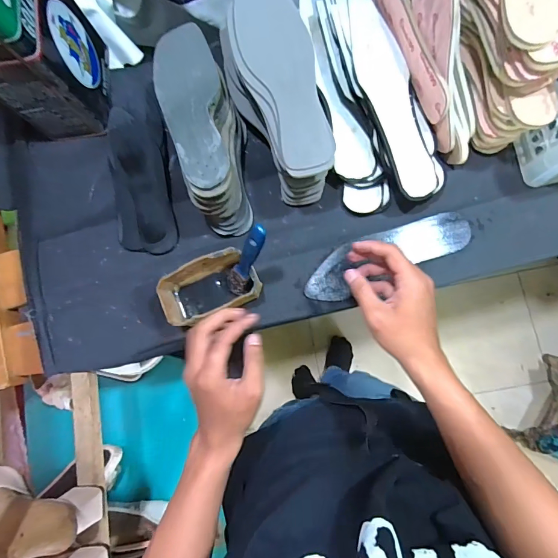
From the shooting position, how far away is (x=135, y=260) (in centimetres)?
54.4

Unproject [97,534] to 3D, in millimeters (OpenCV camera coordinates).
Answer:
(-268, 376, 526)

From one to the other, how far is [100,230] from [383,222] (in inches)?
17.11

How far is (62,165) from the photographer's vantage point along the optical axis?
571mm

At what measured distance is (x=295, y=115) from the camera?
44.1 centimetres

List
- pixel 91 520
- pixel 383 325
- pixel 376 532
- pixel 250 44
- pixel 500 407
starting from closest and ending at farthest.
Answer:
pixel 376 532 < pixel 383 325 < pixel 250 44 < pixel 91 520 < pixel 500 407

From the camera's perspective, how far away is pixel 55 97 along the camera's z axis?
0.48 meters

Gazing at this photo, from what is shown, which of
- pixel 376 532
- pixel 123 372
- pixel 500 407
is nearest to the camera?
pixel 376 532

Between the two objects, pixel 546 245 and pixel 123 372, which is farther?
pixel 123 372

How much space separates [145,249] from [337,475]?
0.39 metres

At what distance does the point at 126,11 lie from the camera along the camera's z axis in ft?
2.21

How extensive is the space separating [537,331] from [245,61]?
1.35 m

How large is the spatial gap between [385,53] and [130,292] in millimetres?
493

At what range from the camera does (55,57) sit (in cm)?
44.1

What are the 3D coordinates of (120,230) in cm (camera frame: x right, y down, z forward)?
(-24.3, -7.4, 54.6)

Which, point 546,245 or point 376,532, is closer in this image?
point 376,532

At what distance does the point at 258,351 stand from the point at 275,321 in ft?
0.44

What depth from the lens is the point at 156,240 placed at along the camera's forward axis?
1.764 ft

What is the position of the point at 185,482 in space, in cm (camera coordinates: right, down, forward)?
(-9.9, 21.4, 37.6)

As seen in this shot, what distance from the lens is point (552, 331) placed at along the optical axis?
1270mm

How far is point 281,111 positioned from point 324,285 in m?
0.24

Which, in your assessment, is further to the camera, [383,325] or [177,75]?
[177,75]

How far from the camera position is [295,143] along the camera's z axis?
1.421 ft
